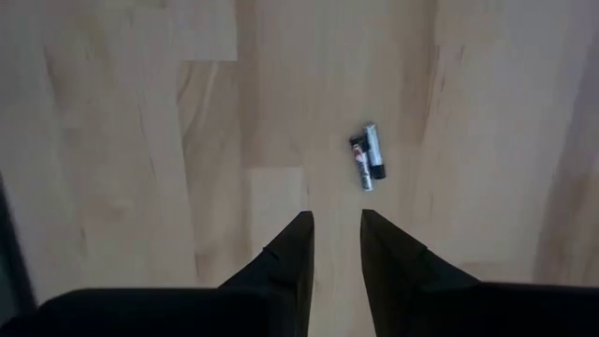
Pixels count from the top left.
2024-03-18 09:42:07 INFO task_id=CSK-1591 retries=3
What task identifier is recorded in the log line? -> The recorded task identifier is CSK-1591.
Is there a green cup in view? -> No, there is no green cup in view.
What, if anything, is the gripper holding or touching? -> Nothing visible
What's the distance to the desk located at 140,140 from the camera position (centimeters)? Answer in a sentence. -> The camera is 23.3cm from the desk located at 140,140.
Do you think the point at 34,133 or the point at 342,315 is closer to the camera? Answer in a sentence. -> That's the point at 34,133.
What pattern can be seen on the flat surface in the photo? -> The surface shows a pattern of joined wooden planks or strips in varying light brown tones.
